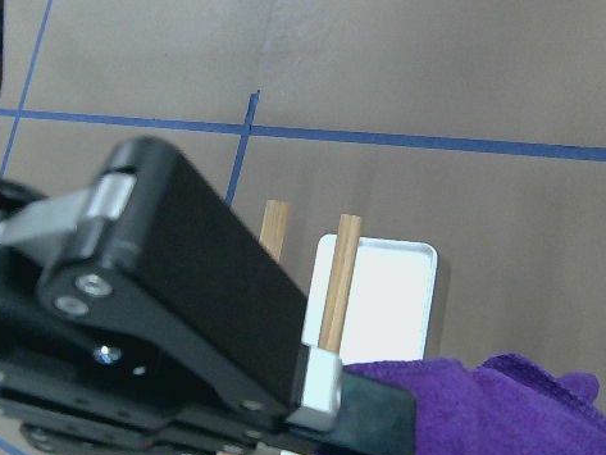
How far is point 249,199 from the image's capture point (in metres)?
0.581

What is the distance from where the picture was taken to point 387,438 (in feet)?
0.520

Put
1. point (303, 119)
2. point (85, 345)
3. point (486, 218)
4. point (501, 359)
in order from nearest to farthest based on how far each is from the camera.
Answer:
point (85, 345) → point (501, 359) → point (486, 218) → point (303, 119)

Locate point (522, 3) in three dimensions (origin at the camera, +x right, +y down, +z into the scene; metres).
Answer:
(0.174, -0.179, 0.472)

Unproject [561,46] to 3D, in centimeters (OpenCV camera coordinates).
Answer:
(19.6, -13.7, 44.7)

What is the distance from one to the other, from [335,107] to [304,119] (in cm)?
3.4

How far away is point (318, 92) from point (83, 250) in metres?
0.491

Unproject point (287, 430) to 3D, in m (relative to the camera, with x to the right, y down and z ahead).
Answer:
(-0.004, 0.050, 0.144)

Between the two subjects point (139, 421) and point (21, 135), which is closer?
point (139, 421)

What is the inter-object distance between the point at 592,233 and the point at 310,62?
0.303 meters

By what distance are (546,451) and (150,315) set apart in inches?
6.80

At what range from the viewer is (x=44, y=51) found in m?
0.825

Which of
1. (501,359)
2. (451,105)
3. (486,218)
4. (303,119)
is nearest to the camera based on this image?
(501,359)

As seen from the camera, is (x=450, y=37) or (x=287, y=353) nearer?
(x=287, y=353)

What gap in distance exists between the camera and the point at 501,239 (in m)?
0.441

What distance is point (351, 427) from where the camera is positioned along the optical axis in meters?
0.153

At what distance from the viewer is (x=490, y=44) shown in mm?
478

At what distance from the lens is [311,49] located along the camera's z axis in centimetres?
57.6

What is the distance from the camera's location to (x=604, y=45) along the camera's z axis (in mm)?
431

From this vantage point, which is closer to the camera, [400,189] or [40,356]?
[40,356]

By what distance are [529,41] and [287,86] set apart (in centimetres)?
22.8

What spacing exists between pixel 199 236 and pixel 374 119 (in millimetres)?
437

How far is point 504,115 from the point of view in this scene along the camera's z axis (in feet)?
1.510
